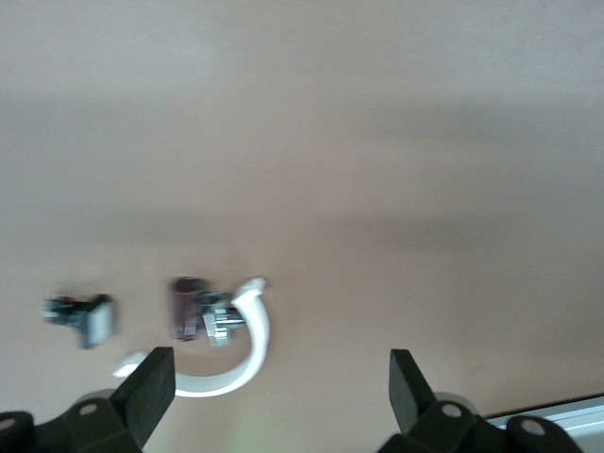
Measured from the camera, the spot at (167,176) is 33.6 centimetres away.
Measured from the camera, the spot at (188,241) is 36.1 centimetres away.
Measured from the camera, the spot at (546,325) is 39.1 centimetres away.
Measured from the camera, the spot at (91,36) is 29.3 centimetres away.
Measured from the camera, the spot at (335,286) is 37.7 centimetres away.
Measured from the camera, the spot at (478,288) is 37.5 centimetres away.
